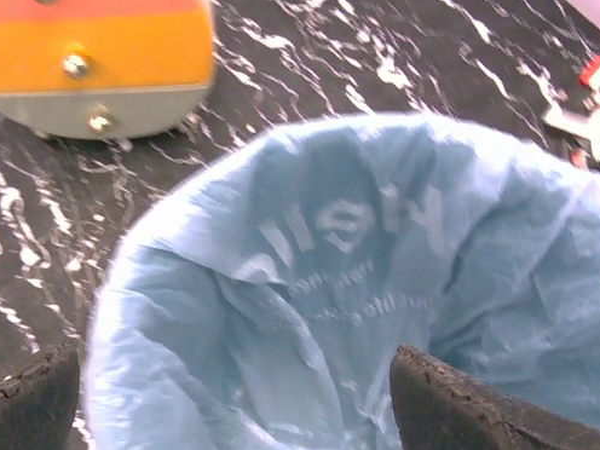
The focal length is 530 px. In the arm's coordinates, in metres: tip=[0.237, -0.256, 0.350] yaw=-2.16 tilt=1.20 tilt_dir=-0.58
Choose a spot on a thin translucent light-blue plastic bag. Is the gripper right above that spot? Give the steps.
Thin translucent light-blue plastic bag: pixel (387, 230)
Where the gripper would land: (242, 428)
Offset right in the picture ≈ 0.088 m
Offset up in the picture ≈ 0.104 m
Picture right, in the arm's axes = (cos(yaw), sin(yaw)) = (cos(-2.16), sin(-2.16)) = (-0.556, -0.831)
Picture up, in the arm's axes = (-sin(yaw), cos(yaw)) = (0.831, -0.556)
Move = offset right × picture right + offset up × picture up = 0.088 × (-0.556, -0.831) + 0.104 × (0.831, -0.556) = (0.037, -0.131) m
New position = tip + move = (0.237, -0.256) + (0.037, -0.131) = (0.274, -0.387) m
Distance to move = √(0.037² + (-0.131)²) = 0.136 m
Lined up (within 0.02 m)? 0.136 ≥ 0.02, so no
